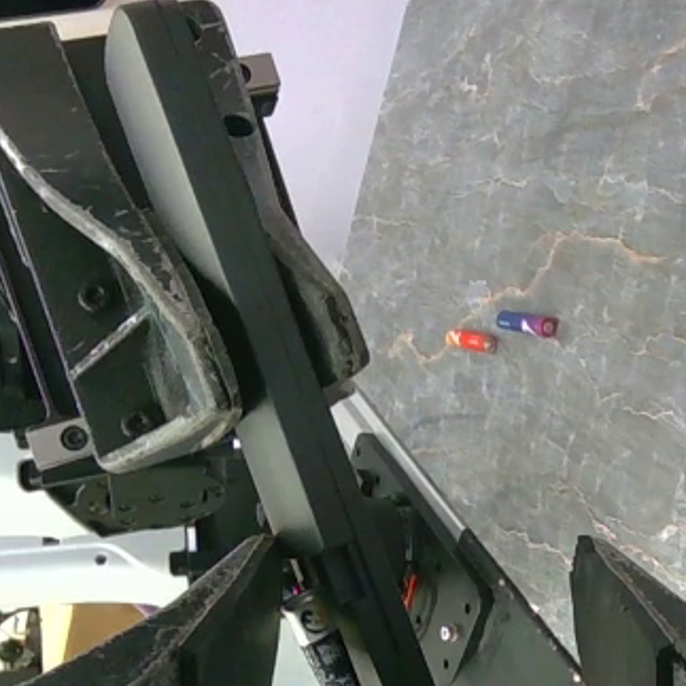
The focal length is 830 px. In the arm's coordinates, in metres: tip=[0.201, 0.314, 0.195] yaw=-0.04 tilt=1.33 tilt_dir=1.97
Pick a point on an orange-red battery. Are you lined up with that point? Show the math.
Orange-red battery: pixel (476, 343)
Where the gripper would land if lowered straight down: (425, 553)
Error right in the picture: about -0.257 m (as if seen from straight overhead; perspective puts the point's pixel right of the landing spot)
Error up in the picture: about 0.143 m
Picture right, in the arm's axes = (cos(yaw), sin(yaw)) = (cos(-0.04), sin(-0.04)) = (0.999, -0.040)
Picture up, in the arm's axes = (-sin(yaw), cos(yaw)) = (0.040, 0.999)
Move = error right * picture right + error up * picture up = -0.257 * (0.999, -0.040) + 0.143 * (0.040, 0.999) = (-0.251, 0.153) m
New position = tip + move = (0.201, 0.314) + (-0.251, 0.153) = (-0.050, 0.467) m
Length of the move = sqrt((-0.251)^2 + 0.153^2) = 0.294 m
Lined up (within 0.02 m)? 0.294 >= 0.02, so no
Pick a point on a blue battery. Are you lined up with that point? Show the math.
Blue battery: pixel (534, 323)
Where the gripper would land if lowered straight down: (425, 553)
Error right in the picture: about -0.200 m (as if seen from straight overhead; perspective puts the point's pixel right of the landing spot)
Error up in the picture: about 0.136 m
Picture right, in the arm's axes = (cos(yaw), sin(yaw)) = (cos(-0.04), sin(-0.04)) = (0.999, -0.040)
Picture up, in the arm's axes = (-sin(yaw), cos(yaw)) = (0.040, 0.999)
Move = error right * picture right + error up * picture up = -0.200 * (0.999, -0.040) + 0.136 * (0.040, 0.999) = (-0.194, 0.144) m
New position = tip + move = (0.201, 0.314) + (-0.194, 0.144) = (0.007, 0.458) m
Length of the move = sqrt((-0.194)^2 + 0.144^2) = 0.242 m
Lined up (within 0.02 m)? 0.242 >= 0.02, so no
